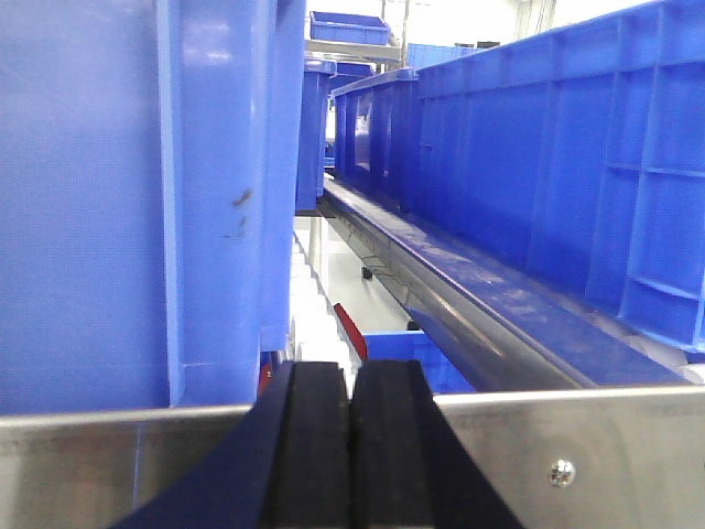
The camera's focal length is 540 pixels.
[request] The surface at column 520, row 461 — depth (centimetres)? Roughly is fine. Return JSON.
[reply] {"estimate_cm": 19}
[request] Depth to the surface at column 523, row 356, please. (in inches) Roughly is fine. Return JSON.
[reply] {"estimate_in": 11}
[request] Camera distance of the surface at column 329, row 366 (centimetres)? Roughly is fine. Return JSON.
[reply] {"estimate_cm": 11}
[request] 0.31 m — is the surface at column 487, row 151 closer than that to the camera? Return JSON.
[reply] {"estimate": false}
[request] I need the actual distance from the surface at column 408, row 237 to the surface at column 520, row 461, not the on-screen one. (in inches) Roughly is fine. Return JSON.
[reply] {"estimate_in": 12}
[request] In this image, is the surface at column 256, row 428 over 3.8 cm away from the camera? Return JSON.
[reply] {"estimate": true}
